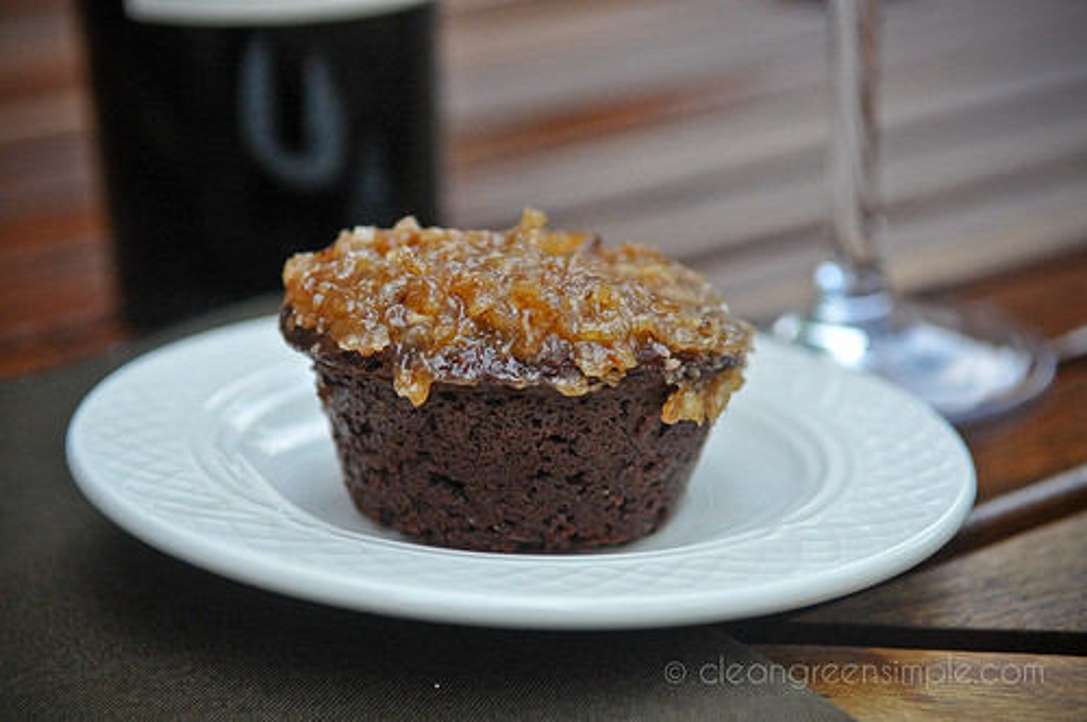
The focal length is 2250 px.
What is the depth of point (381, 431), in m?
0.404
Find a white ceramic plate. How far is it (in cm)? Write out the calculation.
Position in the image: (714, 559)
Opposite edges: (75, 475), (961, 520)
Span in pixels = √((961 − 75)² + (520 − 475)²) = 887 px
Physical span ≈ 15.6 cm
Distance = focal length × physical span / span in pixels = 2250 × 15.6 / 887 = 39.6 cm
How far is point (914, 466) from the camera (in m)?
0.403
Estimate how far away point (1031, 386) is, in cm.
49.6
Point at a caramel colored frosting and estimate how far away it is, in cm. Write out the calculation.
Position in the image: (518, 312)
Opposite edges: (283, 281), (748, 342)
Span in pixels = √((748 − 283)² + (342 − 281)²) = 469 px
Physical span ≈ 8.2 cm
Distance = focal length × physical span / span in pixels = 2250 × 8.2 / 469 = 39.3 cm
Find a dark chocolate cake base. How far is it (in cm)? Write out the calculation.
Position in the image: (505, 459)
Opposite edges: (335, 438), (688, 477)
Span in pixels = √((688 − 335)² + (477 − 438)²) = 355 px
Physical span ≈ 6.3 cm
Distance = focal length × physical span / span in pixels = 2250 × 6.3 / 355 = 39.9 cm
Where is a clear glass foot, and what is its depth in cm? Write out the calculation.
Position in the image: (929, 351)
Opposite edges: (783, 316), (1051, 379)
Span in pixels = √((1051 − 783)² + (379 − 316)²) = 275 px
Physical span ≈ 6.4 cm
Distance = focal length × physical span / span in pixels = 2250 × 6.4 / 275 = 52.4 cm
